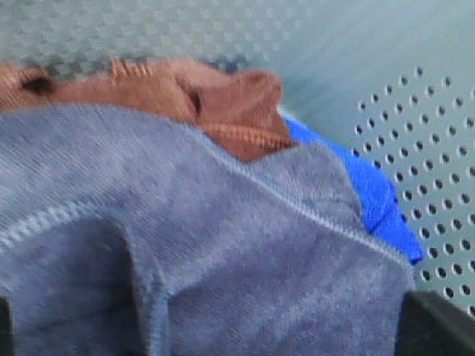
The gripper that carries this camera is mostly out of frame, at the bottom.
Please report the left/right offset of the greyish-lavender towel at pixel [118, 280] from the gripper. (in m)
left by 0.029
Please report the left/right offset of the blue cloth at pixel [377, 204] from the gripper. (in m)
right by 0.092
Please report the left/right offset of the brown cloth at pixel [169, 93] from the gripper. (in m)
left by 0.012
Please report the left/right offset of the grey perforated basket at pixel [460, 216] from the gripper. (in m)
right by 0.123
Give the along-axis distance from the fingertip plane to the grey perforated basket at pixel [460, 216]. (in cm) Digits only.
16.5
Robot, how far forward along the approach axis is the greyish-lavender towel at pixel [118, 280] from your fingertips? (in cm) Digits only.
9.5
